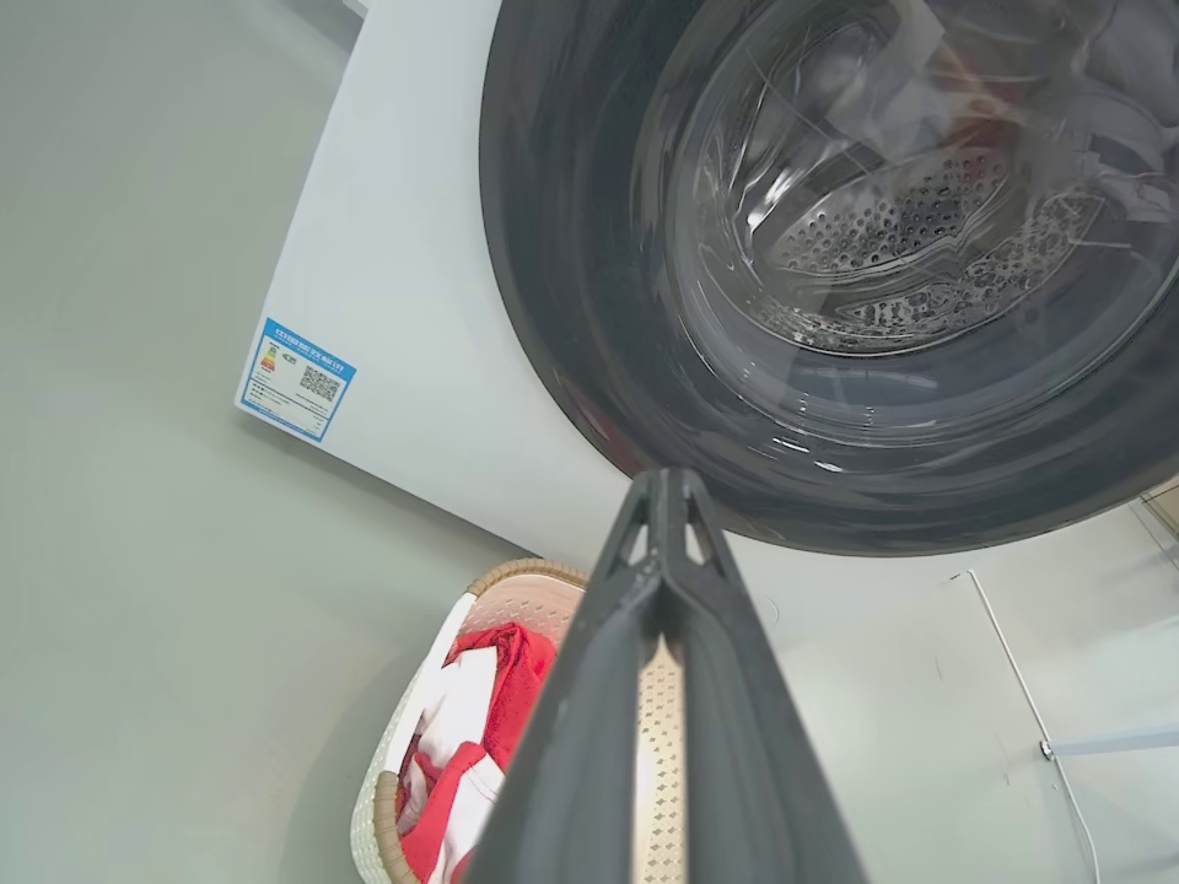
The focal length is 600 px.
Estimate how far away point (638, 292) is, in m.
0.36
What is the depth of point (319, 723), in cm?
43.5
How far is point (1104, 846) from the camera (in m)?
1.07
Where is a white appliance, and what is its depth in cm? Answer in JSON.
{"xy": [397, 378], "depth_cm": 44.2}
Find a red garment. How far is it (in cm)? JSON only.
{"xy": [528, 652], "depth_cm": 47.5}
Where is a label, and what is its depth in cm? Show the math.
Pixel: (299, 378)
Endpoints: (254, 361), (338, 403)
Size in pixels = sqrt((338 - 254)**2 + (403 - 361)**2) = 94 px
Actual size ~ 6.8 cm
Distance = focal length * actual size / size in pixels = 600 * 6.8 / 94 = 43.4 cm
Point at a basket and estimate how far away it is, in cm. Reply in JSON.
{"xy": [528, 591], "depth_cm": 47.6}
